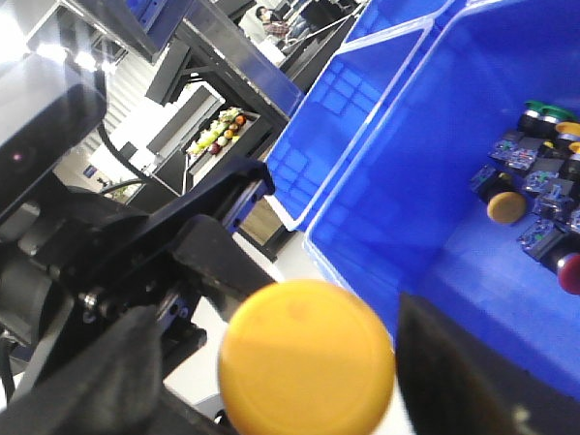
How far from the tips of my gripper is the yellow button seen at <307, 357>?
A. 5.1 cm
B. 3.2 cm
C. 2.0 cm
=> C
